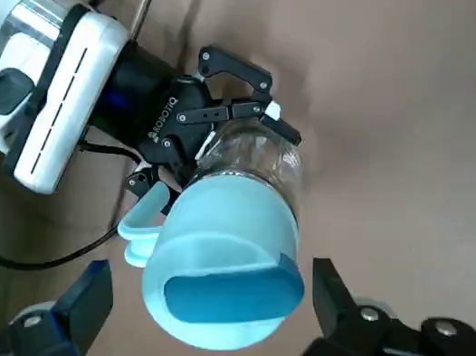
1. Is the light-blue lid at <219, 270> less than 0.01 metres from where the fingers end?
no
